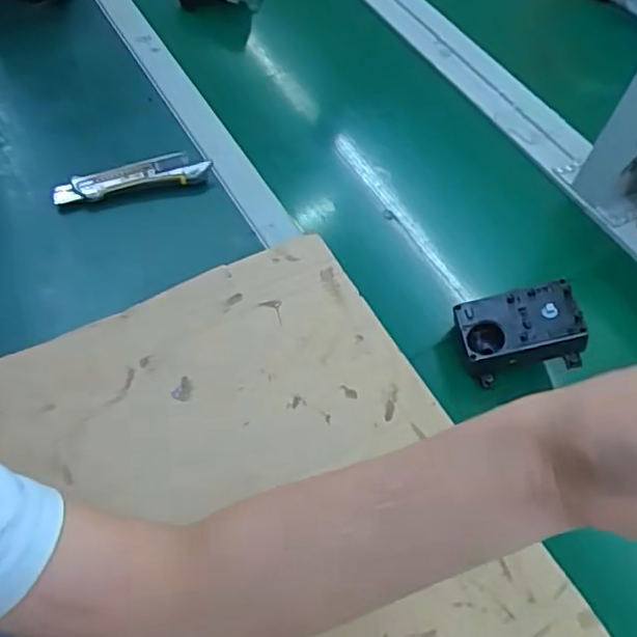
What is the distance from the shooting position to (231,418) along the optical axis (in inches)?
20.04

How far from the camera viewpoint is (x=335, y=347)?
1.831 feet

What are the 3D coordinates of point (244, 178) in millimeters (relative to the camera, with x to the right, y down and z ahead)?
(-79, -149, 680)

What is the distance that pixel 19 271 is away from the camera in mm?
566

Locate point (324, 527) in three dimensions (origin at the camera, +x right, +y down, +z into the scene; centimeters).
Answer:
(0.3, 10.8, 32.8)

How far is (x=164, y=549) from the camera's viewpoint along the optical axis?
1.166 ft

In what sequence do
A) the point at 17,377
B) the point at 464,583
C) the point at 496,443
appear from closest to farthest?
the point at 496,443 < the point at 464,583 < the point at 17,377

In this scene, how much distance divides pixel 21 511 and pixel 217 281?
0.957ft

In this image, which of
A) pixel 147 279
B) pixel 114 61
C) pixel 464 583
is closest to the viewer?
pixel 464 583

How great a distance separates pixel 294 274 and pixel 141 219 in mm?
161

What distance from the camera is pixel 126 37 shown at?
2.584 ft

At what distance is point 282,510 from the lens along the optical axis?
13.69 inches

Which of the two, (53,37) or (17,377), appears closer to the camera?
(17,377)

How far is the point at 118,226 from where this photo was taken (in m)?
0.609

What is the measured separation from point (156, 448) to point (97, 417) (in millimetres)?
53

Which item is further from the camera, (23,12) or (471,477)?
(23,12)

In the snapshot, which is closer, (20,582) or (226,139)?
(20,582)

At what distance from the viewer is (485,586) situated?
457 mm

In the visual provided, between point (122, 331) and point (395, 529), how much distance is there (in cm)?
32.9

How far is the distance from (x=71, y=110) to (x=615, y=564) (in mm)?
696

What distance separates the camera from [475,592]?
17.87 inches

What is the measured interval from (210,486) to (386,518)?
0.725 ft

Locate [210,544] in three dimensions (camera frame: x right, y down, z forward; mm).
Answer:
(-60, 125, 354)
